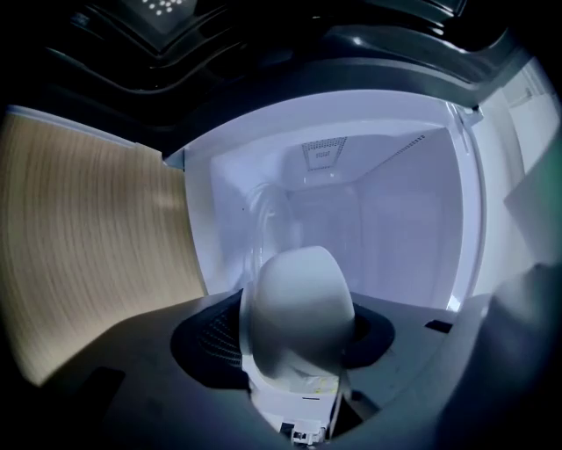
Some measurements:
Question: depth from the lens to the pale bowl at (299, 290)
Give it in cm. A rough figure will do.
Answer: 8 cm

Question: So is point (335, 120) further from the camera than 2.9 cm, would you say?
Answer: yep

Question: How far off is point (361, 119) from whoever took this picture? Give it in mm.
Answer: 58 mm

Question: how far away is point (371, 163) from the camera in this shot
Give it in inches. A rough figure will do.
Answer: 7 in

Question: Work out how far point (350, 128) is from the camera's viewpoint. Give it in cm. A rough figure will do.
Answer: 7 cm

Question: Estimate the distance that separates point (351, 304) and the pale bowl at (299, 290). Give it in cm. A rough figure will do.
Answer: 3 cm

